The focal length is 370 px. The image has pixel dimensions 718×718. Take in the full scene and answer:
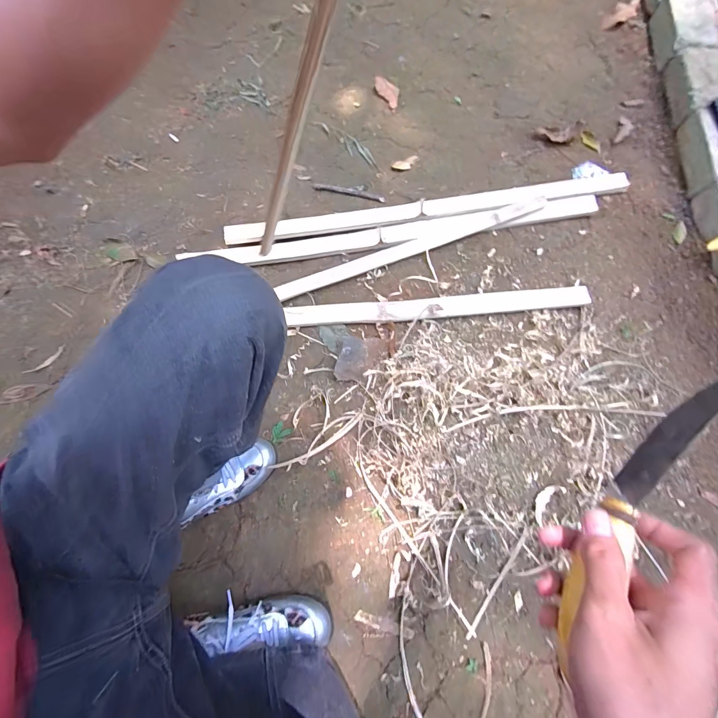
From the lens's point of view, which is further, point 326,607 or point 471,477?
point 471,477

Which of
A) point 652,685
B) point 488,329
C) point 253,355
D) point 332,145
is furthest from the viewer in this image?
point 332,145

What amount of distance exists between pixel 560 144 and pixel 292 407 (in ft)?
2.892

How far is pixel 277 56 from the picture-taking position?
996mm

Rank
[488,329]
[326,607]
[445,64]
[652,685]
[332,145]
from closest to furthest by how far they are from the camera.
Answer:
[652,685]
[326,607]
[488,329]
[332,145]
[445,64]

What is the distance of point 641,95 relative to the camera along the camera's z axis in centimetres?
95.3

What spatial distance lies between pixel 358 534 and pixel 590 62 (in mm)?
1313

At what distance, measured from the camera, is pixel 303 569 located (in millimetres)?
574

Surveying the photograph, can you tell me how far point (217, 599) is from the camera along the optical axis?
0.553 metres

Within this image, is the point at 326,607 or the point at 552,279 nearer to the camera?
the point at 326,607

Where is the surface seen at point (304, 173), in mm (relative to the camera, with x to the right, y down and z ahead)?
(-127, -431, 847)

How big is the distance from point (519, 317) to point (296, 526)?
0.562 m

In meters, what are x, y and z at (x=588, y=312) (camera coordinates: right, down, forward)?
(0.457, -0.092, 0.728)

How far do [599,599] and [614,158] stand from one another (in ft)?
3.428

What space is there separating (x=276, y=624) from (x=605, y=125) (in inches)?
49.95

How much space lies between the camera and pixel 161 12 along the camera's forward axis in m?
0.213

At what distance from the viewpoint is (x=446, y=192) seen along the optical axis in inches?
32.35

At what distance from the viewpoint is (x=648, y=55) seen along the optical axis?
1001 millimetres

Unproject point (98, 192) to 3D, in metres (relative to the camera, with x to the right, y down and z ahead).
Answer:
(-0.585, -0.373, 0.821)

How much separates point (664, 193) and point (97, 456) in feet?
3.832

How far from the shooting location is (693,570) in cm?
19.3

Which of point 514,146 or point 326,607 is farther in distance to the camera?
point 514,146

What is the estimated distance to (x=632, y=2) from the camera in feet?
3.440
